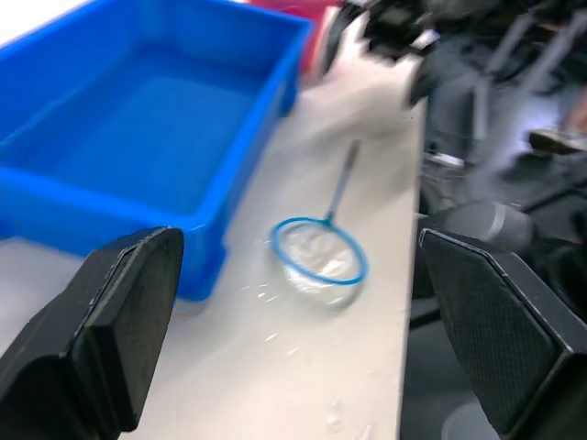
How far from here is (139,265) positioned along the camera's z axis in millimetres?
69

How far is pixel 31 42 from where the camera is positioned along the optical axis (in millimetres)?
261

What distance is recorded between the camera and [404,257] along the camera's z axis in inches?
11.39

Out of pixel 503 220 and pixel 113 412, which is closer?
pixel 113 412

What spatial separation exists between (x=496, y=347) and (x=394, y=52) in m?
0.342

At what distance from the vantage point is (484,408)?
73mm

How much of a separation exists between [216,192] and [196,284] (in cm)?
6.1

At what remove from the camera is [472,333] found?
7.7 centimetres

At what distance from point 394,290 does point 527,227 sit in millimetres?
228

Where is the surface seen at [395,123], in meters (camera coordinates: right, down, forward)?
(0.125, -0.115, 0.426)

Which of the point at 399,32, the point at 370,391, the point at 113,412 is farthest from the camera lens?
the point at 399,32

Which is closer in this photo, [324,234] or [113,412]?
[113,412]

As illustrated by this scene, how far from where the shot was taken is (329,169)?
13.85 inches

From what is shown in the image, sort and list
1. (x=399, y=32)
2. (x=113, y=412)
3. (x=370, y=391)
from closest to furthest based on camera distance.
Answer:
(x=113, y=412)
(x=370, y=391)
(x=399, y=32)

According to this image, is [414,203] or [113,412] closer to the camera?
[113,412]

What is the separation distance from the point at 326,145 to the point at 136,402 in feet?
1.104

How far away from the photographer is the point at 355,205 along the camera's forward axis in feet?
1.059

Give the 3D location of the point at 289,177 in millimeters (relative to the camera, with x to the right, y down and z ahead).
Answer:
(-1, -40, 335)

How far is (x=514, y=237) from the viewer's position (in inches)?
15.15

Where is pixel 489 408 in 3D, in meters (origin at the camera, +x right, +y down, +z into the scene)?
(0.040, 0.038, 0.072)

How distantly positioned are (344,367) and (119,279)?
7.55 inches

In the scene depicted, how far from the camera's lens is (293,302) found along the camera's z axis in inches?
9.80
